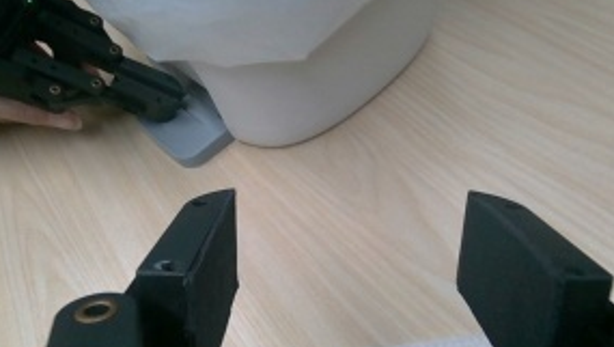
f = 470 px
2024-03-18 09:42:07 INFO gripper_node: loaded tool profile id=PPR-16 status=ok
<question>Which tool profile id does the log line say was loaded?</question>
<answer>The log line says the tool profile id is PPR-16.</answer>
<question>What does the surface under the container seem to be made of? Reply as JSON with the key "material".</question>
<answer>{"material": "wood or wood-look laminate"}</answer>
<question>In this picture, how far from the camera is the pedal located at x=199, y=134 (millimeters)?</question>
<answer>292</answer>
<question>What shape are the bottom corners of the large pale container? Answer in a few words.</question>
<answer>Smoothly rounded</answer>
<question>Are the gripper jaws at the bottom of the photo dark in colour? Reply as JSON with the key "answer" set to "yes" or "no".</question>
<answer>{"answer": "yes"}</answer>
